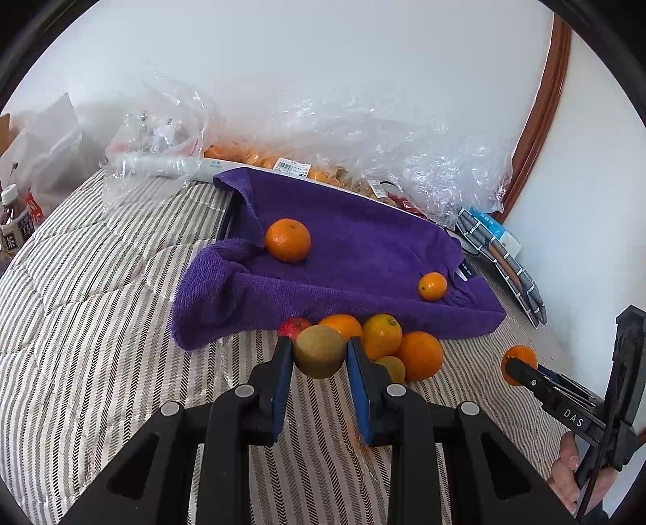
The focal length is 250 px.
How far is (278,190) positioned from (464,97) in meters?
0.526

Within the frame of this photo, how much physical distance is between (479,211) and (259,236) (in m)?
0.420

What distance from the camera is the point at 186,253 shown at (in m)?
0.194

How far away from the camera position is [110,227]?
0.589ft

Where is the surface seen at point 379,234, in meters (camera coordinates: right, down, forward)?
(0.083, -0.063, 0.332)

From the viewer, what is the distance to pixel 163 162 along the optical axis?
0.229m

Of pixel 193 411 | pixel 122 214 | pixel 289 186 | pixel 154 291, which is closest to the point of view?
pixel 193 411

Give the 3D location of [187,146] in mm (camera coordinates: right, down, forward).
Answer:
(-152, -154, 227)

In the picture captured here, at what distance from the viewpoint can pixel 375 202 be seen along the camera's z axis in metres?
0.347

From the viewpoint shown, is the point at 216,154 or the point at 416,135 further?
the point at 416,135

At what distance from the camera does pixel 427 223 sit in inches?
14.82

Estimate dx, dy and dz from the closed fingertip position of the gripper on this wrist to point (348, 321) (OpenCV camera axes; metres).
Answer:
(0.020, -0.007, 0.033)

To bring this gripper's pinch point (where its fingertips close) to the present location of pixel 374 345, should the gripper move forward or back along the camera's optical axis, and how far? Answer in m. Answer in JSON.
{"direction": "forward", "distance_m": 0.034}

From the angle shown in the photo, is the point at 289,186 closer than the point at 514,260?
Yes

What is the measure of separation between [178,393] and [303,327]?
8.9cm

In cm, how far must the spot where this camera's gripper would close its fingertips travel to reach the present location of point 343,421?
5.5

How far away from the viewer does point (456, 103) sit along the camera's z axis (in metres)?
0.405

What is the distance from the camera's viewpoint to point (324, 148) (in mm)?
403

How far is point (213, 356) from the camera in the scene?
0.140m

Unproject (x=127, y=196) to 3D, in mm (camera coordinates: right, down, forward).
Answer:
(-232, -101, 221)

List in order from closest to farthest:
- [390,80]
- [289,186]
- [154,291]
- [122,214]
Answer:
[154,291]
[122,214]
[289,186]
[390,80]

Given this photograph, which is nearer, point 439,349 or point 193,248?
point 439,349

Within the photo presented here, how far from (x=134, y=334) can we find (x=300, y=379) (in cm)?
11.3

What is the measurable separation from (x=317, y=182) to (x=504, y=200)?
25.30 inches

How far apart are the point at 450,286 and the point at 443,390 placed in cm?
16.4

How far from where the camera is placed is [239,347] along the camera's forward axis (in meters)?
0.151

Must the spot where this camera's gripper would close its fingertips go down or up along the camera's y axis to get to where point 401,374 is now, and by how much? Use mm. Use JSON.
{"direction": "down", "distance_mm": 31}
